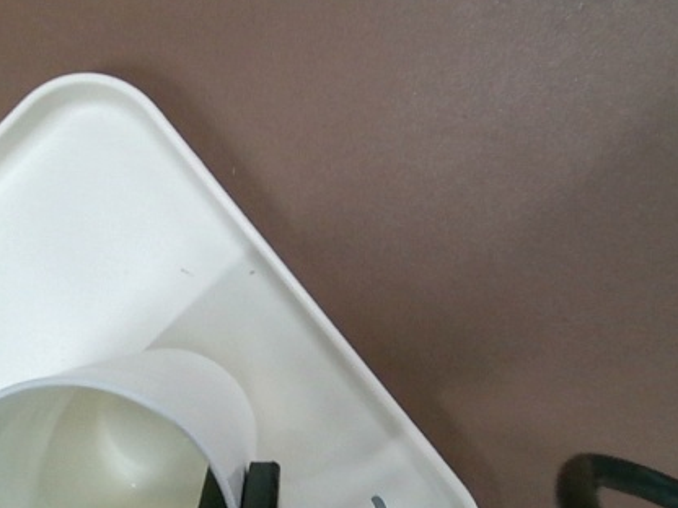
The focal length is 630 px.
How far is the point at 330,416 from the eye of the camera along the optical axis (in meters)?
0.213

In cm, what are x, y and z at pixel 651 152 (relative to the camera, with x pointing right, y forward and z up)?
(9.5, 20.2, 3.1)

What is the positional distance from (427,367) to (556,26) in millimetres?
115

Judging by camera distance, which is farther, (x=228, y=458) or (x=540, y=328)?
(x=540, y=328)

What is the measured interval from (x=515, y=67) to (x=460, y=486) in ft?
0.441

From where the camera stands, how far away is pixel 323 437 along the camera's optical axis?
21.3 centimetres

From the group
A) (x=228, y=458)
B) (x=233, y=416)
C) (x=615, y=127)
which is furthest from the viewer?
(x=615, y=127)

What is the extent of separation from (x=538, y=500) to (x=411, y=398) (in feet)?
0.173

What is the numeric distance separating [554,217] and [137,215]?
138mm

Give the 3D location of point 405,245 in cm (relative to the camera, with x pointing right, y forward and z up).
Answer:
(2.1, 21.0, 0.3)

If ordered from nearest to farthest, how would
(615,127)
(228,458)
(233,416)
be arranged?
(228,458) < (233,416) < (615,127)

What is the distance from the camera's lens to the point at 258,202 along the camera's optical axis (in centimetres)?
21.4

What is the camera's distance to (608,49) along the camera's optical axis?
20.2cm

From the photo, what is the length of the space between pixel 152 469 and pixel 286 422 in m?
0.048

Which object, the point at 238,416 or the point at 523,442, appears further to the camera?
the point at 523,442

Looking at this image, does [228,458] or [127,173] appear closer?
[228,458]

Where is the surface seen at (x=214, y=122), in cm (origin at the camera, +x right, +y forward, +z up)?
(-4.3, 21.4, 4.5)

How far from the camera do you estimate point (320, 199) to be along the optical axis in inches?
8.34

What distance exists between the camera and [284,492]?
21.5 cm

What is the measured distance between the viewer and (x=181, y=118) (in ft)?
0.704

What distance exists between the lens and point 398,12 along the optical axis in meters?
0.207

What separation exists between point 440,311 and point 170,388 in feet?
0.319

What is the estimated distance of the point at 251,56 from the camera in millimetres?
212
